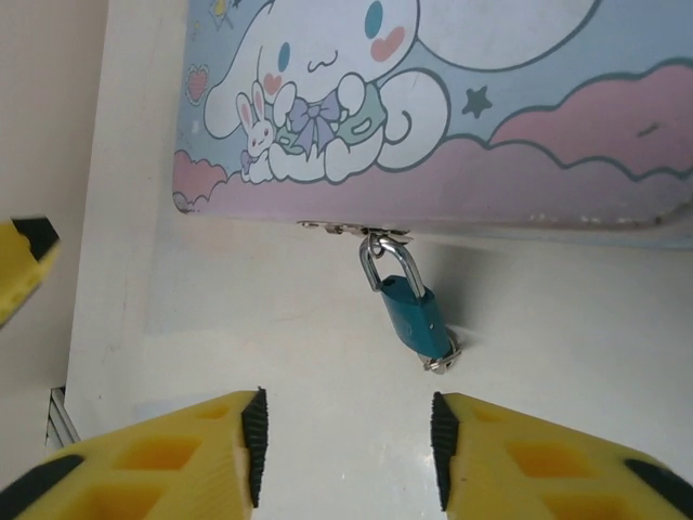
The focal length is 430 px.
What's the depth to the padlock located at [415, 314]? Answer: Roughly 0.141 m.
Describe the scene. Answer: A pale surface holds a box or panel decorated with a white cartoon character, pink clouds and a light blue sky. A teal lock with a silver shackle hangs from its metal latch, with a key or small metal piece at its lower end. Yellow and black gripper fingers show at the edges of the view.
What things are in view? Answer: A cartoon-printed box or panel, a metal latch, a teal padlock, a pale surface and yellow and black gripper fingers.
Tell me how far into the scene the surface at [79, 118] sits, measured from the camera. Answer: Roughly 0.610 m.
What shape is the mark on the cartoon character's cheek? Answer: A heart
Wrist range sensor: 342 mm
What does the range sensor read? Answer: 342 mm
